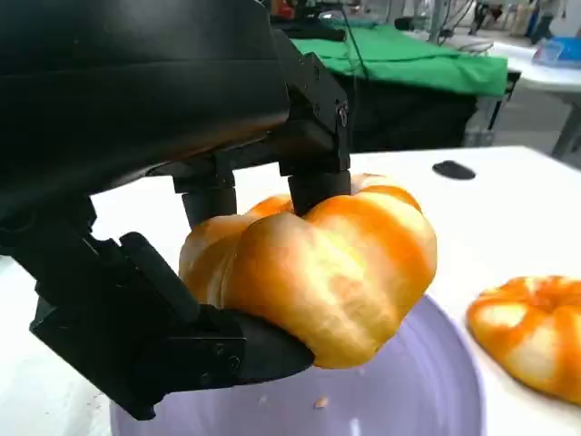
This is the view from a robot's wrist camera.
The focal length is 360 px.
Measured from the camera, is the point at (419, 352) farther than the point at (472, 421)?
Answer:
yes
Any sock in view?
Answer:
no
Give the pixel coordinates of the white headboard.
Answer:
no white headboard in this image
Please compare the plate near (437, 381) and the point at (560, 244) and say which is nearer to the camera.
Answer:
plate near (437, 381)
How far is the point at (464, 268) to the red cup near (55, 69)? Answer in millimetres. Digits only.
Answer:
no red cup in this image
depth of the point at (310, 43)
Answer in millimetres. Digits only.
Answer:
854
